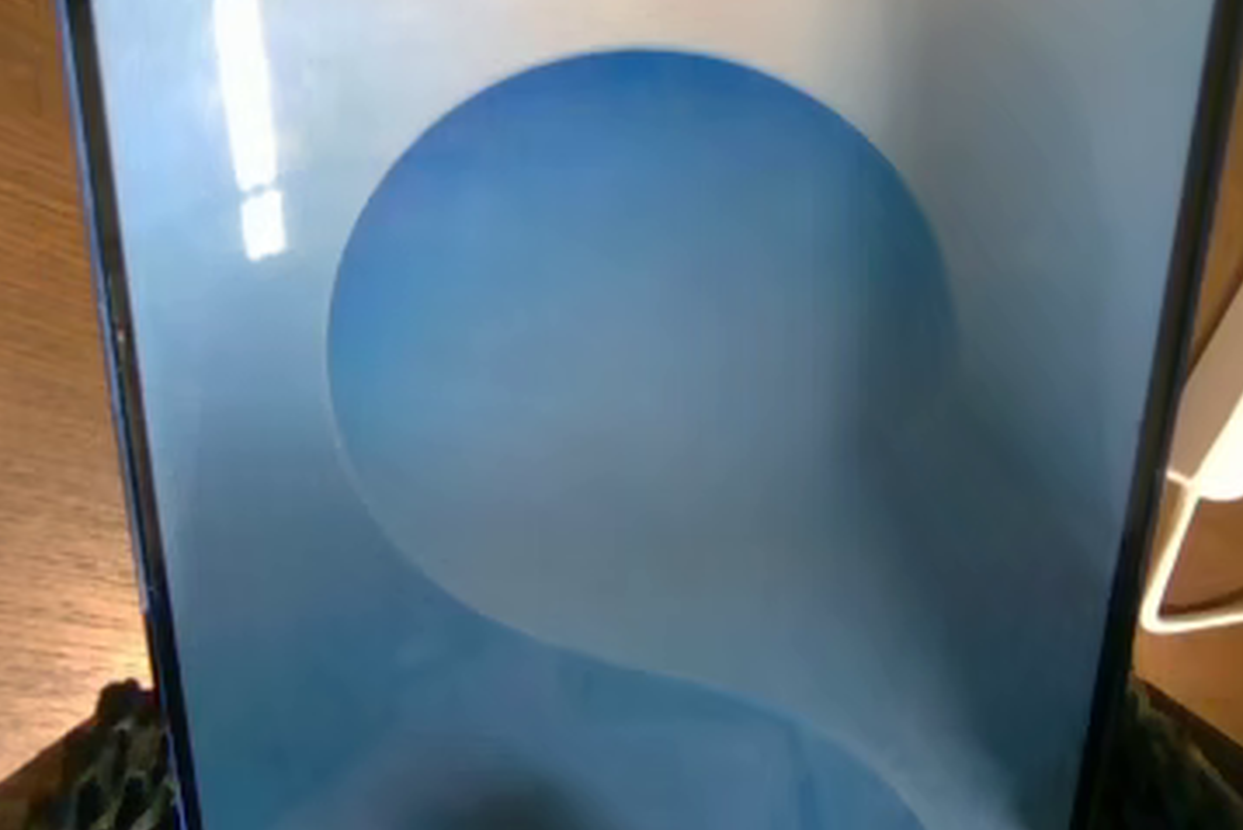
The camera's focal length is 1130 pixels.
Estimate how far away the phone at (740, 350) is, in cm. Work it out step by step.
Actual span ≈ 7.4 cm
Endpoints: (109, 350), (1182, 350)
Span in pixels = 1182 - 109 = 1073 px
Distance = focal length * actual span / span in pixels = 1130 * 7.4 / 1073 = 7.8 cm
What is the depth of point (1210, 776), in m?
0.074
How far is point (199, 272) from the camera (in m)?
0.073
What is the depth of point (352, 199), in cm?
7.3
